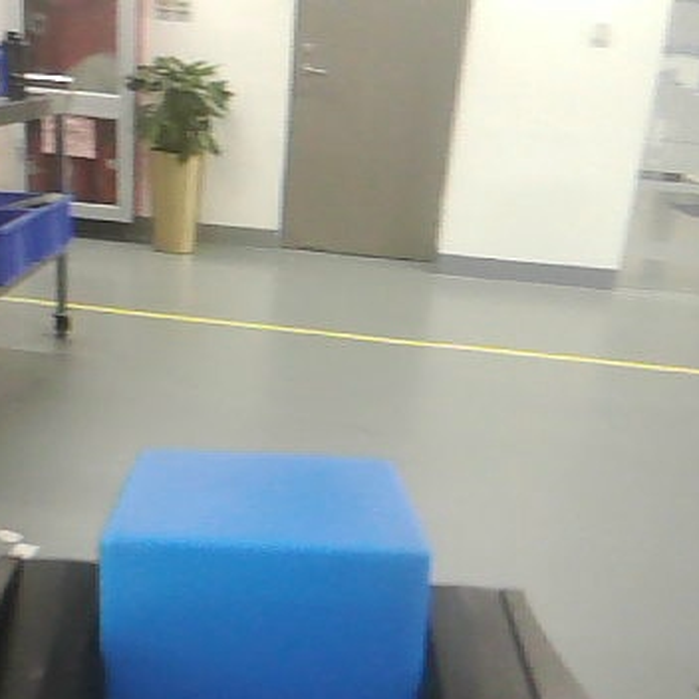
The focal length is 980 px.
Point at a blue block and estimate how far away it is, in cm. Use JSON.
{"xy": [265, 576], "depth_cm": 9.5}
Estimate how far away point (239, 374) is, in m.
3.387
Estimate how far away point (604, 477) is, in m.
2.707
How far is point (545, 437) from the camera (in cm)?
296.6
